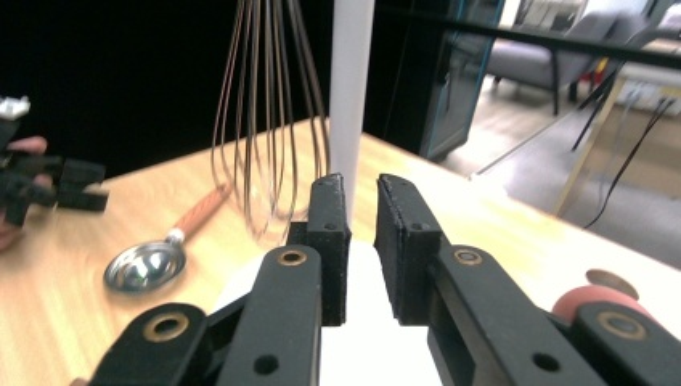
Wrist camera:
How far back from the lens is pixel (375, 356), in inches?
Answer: about 11.0 in
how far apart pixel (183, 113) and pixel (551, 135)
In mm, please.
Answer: about 2414 mm
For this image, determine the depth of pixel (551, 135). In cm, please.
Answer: about 247.0 cm
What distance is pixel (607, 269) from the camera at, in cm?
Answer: about 39.6 cm
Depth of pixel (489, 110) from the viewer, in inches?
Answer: about 113.0 in
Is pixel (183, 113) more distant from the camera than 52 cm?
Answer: yep
